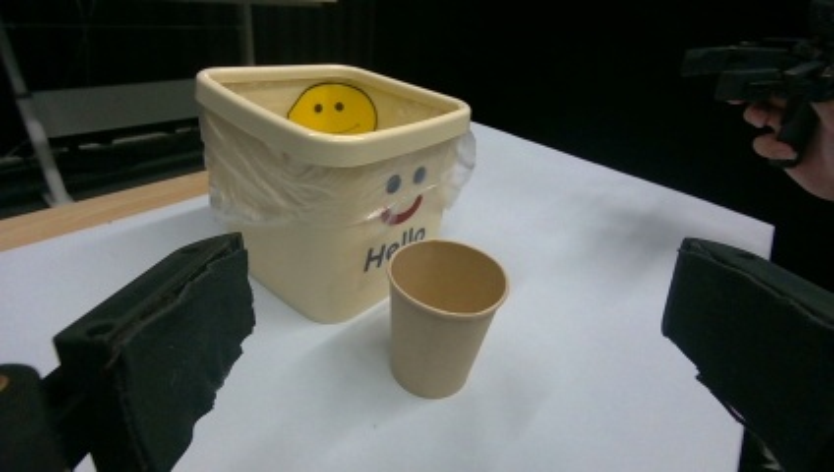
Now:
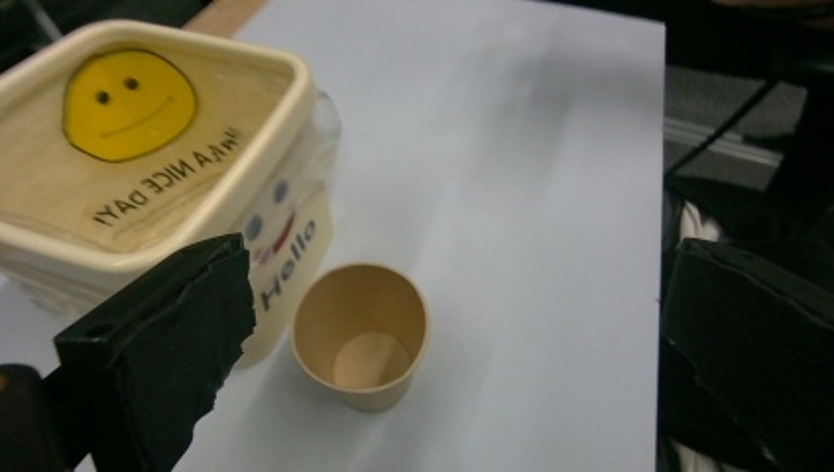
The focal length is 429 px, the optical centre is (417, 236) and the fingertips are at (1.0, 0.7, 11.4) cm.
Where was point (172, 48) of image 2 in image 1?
[378, 88]
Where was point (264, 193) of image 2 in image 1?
[408, 164]
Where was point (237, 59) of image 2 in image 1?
[419, 100]
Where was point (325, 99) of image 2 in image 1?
[471, 138]
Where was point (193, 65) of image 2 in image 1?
[385, 103]
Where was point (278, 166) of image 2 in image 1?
[425, 151]
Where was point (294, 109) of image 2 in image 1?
[450, 121]
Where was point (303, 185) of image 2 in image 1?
[438, 181]
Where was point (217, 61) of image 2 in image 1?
[404, 101]
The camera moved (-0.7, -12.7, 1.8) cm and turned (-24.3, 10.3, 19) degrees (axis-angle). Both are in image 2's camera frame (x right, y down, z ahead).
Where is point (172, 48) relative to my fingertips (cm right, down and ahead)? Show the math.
In image 1: (378, 88)
Lens distortion: small
Without the rotation = (378, 88) rotated by (24.3, -10.3, -19) degrees = (174, -134)
Parallax in y = -134 - 48 = -182 px
Pixels from centre = -134 - 236 = -370 px
Depth = (focal length * move down - pixels from centre * move ahead) / parallax = (429 * (-12.7) - (-370) * 1.8) / (-182) = (-5448.3 - (-666)) / (-182) = -4782.3 / (-182) = 26.3 cm
Right of the camera ~ -15.2 cm
Down from the camera ~ -11.7 cm
From the fingertips = (right, down, depth) - fingertips = (-15.2, -11.7, 26.3) - (1.0, 0.7, 11.4) = (-16.2, -12.4, 14.9) cm
Would closing now pinch that exact spot? no
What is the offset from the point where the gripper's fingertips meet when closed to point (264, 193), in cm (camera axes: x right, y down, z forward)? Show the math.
In image 1: (408, 164)
Lens distortion: small
Without the rotation = (408, 164) rotated by (24.3, -10.3, -19) degrees = (258, -30)
Parallax in y = -30 - 193 = -223 px
Pixels from centre = -30 - 236 = -266 px
Depth = (focal length * move down - pixels from centre * move ahead) / parallax = (429 * (-12.7) - (-266) * 1.8) / (-223) = (-5448.3 - (-478.8)) / (-223) = -4969.5 / (-223) = 22.3 cm
Right of the camera = (x - centre x) * depth / focal length = (264 - 417) * 22.3 / 429 = -8.0 cm
Down from the camera = (y - centre y) * depth / focal length = (193 - 236) * 22.3 / 429 = -2.2 cm
From the fingertips = (right, down, depth) - fingertips = (-8.0, -2.2, 22.3) - (1.0, 0.7, 11.4) = (-9.0, -2.9, 10.9) cm
Would closing now pinch that exact spot? no
